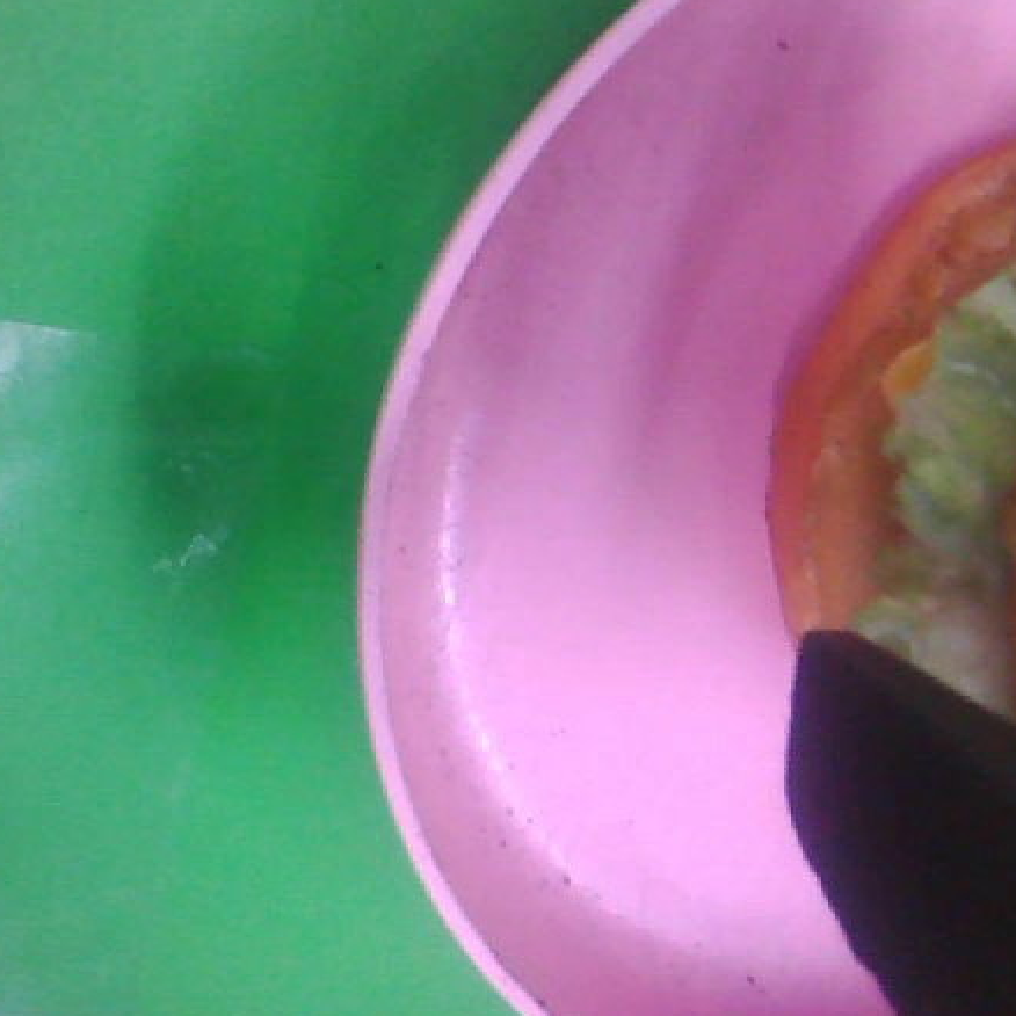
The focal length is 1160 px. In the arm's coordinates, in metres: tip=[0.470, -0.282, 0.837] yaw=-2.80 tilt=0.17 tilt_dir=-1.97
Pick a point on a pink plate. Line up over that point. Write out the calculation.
Pink plate: pixel (578, 652)
Spot straight below the gripper: (308, 568)
Offset right in the picture ≈ 0.042 m
Offset up in the picture ≈ -0.013 m
Picture right, in the arm's axes = (cos(yaw), sin(yaw)) = (cos(-2.80), sin(-2.80)) = (-0.942, -0.335)
Picture up, in the arm's axes = (-sin(yaw), cos(yaw)) = (0.335, -0.942)
Move = offset right * picture right + offset up * picture up = 0.042 * (-0.942, -0.335) + (-0.013) * (0.335, -0.942) = (-0.044, -0.002) m
Goal = tip + move = (0.470, -0.282) + (-0.044, -0.002) = (0.426, -0.284) m
Length of the move = sqrt((-0.044)^2 + (-0.002)^2) = 0.044 m
Lined up to begin with (within 0.02 m)? 0.044 >= 0.02, so no
